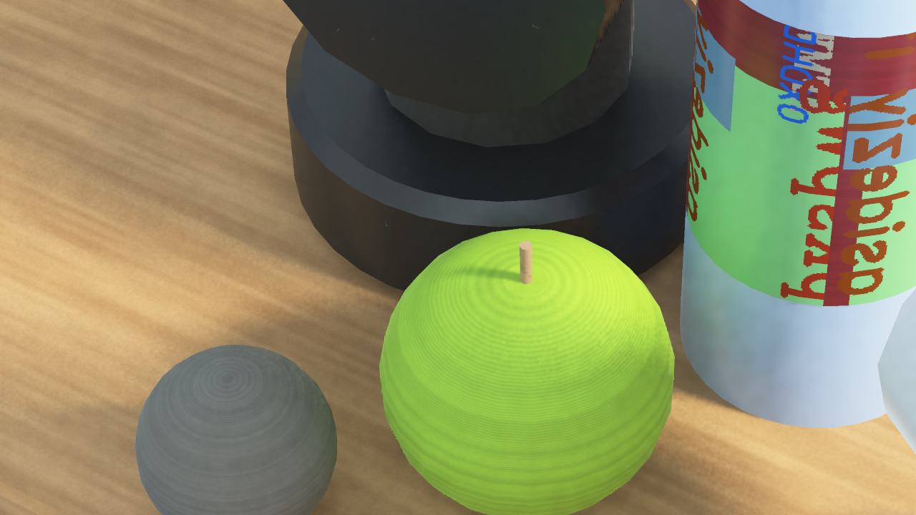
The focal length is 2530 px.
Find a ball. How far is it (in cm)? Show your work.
Position in the image: (236, 436)
Edges: (137, 429), (335, 429)
Apparent span = 335 - 137 = 198 px
Physical span: about 4.2 cm
Depth = focal length * physical span / apparent span = 2530 * 4.2 / 198 = 53.7 cm
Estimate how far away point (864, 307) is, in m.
0.538
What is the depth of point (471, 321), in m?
0.515
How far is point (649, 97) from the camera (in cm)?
59.1
